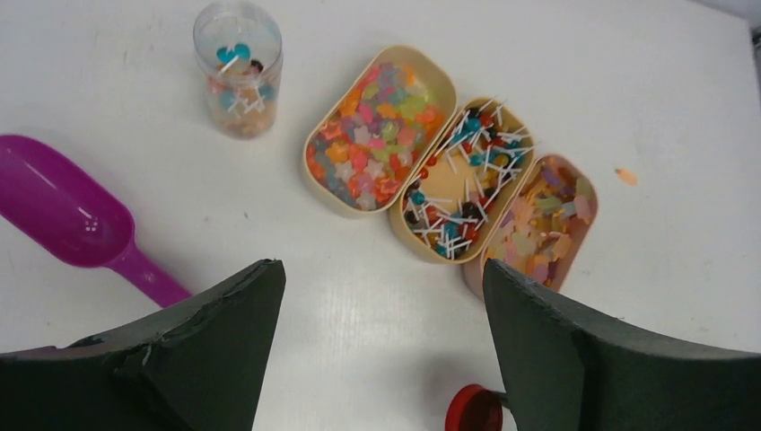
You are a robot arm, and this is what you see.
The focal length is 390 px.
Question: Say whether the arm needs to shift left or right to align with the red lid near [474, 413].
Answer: right

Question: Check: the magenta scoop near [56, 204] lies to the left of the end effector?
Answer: yes

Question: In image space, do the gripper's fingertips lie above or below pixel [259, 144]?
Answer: below

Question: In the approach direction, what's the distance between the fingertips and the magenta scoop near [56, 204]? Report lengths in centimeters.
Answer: 11.4 cm

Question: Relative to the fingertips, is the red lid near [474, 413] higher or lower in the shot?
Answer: lower

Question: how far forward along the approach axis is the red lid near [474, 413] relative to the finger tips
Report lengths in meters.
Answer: 0.008 m

